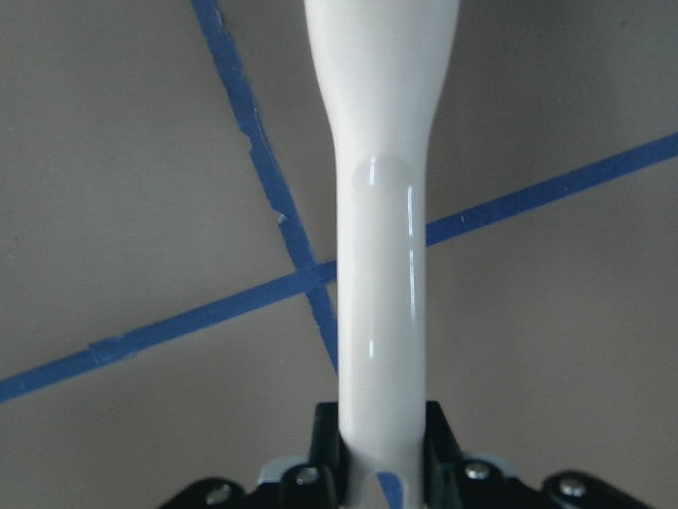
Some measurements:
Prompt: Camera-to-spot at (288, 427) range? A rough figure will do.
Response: 0.23 m

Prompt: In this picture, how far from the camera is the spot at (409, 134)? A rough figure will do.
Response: 0.13 m

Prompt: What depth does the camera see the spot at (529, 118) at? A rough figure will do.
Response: 0.21 m

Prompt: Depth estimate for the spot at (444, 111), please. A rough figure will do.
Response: 0.20 m

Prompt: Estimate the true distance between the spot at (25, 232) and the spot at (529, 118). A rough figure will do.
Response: 0.21 m

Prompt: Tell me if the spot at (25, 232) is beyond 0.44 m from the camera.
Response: no

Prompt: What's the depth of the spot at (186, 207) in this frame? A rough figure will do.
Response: 0.20 m

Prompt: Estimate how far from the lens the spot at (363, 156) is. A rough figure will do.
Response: 0.13 m

